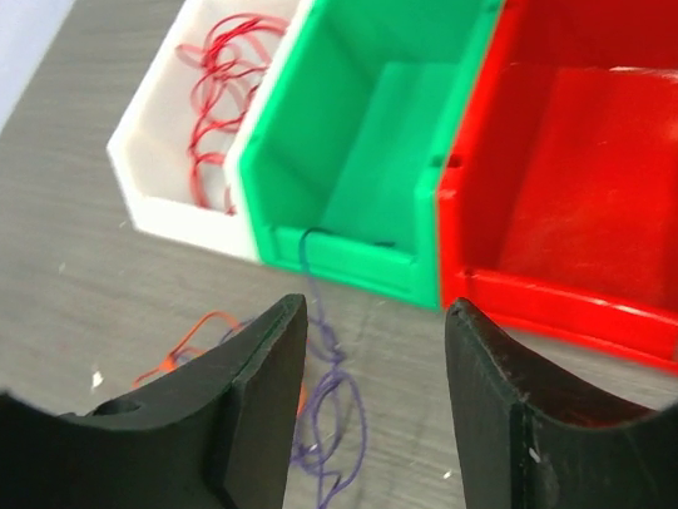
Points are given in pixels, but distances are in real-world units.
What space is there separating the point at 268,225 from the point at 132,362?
16.3 centimetres

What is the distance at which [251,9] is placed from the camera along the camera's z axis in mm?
380

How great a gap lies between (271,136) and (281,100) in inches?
0.82

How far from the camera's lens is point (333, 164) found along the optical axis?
0.357m

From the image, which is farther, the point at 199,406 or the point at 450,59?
the point at 450,59

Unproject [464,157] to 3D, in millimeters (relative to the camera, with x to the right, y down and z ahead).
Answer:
(56, -43, 235)

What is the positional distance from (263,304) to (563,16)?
24.6 cm

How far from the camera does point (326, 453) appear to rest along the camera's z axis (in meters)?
0.301

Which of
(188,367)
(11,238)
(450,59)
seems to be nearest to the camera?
(188,367)

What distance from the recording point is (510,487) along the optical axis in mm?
71

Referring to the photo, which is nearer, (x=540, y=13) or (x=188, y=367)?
(x=188, y=367)

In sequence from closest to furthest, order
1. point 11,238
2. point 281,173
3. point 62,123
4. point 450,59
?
point 281,173 < point 450,59 < point 11,238 < point 62,123

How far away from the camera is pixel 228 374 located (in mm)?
91

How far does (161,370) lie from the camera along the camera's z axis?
0.382m

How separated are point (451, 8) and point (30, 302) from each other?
0.413m

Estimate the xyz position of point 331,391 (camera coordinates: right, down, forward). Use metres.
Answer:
(-0.003, 0.079, 0.313)

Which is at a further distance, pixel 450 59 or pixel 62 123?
pixel 62 123

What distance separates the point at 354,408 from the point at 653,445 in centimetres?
27.4

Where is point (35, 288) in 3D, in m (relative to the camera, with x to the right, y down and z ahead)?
(-0.258, 0.029, 0.485)

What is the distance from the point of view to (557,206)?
28.6cm

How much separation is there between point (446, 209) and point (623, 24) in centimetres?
14.3

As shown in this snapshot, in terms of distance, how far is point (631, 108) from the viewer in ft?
0.937

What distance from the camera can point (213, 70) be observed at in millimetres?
399
